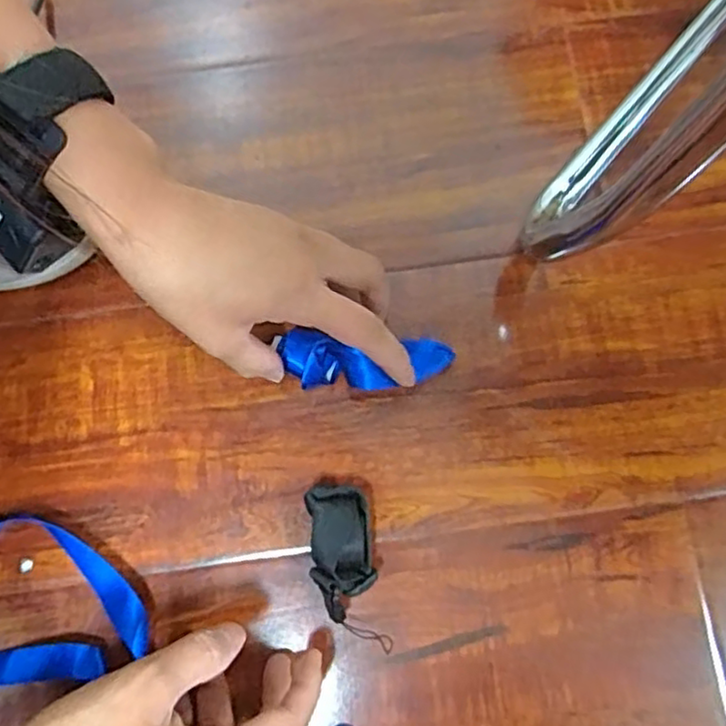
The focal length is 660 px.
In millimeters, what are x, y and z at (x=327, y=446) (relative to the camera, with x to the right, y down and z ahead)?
(-20, 45, 360)

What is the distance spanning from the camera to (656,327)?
1.220 feet

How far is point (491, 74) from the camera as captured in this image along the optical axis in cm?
40.5

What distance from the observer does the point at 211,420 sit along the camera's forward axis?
1.198ft

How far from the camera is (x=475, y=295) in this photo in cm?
37.6

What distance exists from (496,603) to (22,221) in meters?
0.290

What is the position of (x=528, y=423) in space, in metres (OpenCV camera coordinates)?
(0.090, 0.033, 0.360)

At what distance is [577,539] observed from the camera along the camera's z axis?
0.348m

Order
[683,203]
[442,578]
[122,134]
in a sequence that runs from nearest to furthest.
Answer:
[122,134], [442,578], [683,203]

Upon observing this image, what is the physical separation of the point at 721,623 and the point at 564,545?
8.6cm

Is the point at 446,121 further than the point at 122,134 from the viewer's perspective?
Yes

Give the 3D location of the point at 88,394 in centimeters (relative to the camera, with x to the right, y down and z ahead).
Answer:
(-15.2, 1.7, 36.8)

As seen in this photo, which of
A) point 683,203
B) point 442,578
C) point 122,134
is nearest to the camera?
point 122,134

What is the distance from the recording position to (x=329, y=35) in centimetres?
41.2

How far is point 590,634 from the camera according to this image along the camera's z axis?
33.7cm

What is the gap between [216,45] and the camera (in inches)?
16.36

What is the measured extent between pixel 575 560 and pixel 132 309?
0.914 ft

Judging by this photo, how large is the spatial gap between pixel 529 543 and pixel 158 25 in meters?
0.384

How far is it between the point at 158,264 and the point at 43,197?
6.6 centimetres

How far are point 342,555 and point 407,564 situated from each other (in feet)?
0.133

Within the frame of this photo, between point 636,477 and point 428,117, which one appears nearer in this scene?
point 636,477

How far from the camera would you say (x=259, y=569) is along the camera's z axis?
1.140 ft

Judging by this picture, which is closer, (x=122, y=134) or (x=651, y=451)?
(x=122, y=134)
